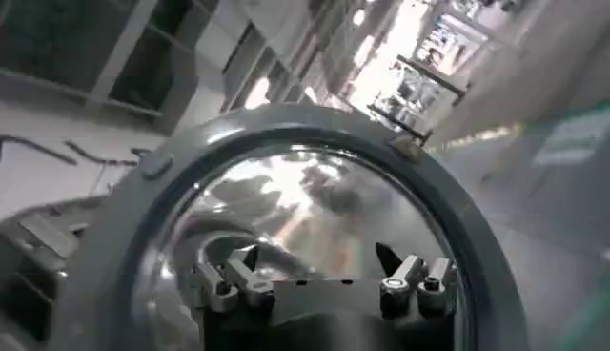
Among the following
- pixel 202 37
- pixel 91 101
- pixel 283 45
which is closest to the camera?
pixel 91 101

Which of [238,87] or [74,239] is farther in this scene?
[238,87]

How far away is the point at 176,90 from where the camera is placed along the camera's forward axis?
5125 millimetres

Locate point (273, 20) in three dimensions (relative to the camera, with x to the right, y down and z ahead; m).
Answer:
(-0.592, -2.865, 5.648)

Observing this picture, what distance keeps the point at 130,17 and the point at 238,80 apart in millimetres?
2967

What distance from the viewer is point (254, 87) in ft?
23.638

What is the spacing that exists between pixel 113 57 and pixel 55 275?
4008 millimetres

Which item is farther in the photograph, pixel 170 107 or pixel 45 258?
pixel 170 107

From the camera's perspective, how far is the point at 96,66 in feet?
12.024

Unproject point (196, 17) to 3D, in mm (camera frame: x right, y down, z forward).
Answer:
(-1717, -2547, 4920)

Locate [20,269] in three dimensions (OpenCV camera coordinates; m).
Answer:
(-0.468, 0.147, 0.513)

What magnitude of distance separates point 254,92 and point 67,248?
6832 millimetres

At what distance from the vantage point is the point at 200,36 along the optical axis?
4977 mm

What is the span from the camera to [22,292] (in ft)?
1.637

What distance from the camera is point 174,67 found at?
5048mm

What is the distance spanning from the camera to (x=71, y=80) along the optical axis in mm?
3705

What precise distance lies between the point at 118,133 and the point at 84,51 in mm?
1082

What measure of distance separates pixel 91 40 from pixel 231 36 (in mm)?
2593

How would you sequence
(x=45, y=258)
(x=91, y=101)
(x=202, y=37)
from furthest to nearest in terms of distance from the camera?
(x=202, y=37)
(x=91, y=101)
(x=45, y=258)

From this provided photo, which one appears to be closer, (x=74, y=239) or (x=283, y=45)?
(x=74, y=239)

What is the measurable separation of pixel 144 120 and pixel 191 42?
144.7 centimetres

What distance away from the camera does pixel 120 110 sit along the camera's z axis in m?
4.594

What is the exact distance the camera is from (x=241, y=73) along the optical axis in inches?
252.89
